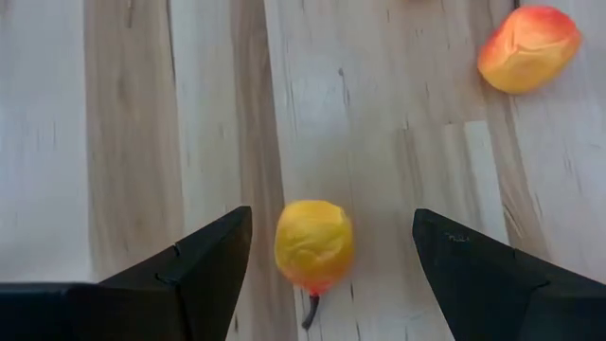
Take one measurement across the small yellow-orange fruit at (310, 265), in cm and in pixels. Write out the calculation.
True size ≈ 2.6 cm
Edge pixels: (276, 265), (352, 265)
Size in pixels = 352 − 276 = 76 px
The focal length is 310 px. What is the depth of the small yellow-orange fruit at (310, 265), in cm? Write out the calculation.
Distance from the camera = focal length × true size / size in pixels = 310 × 2.6 / 76 = 10.6 cm
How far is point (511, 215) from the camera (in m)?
0.12
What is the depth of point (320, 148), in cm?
13.1
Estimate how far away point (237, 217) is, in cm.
9.5
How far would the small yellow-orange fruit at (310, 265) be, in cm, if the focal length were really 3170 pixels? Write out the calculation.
Distance from the camera = focal length × true size / size in pixels = 3170 × 2.6 / 76 = 108.4 cm
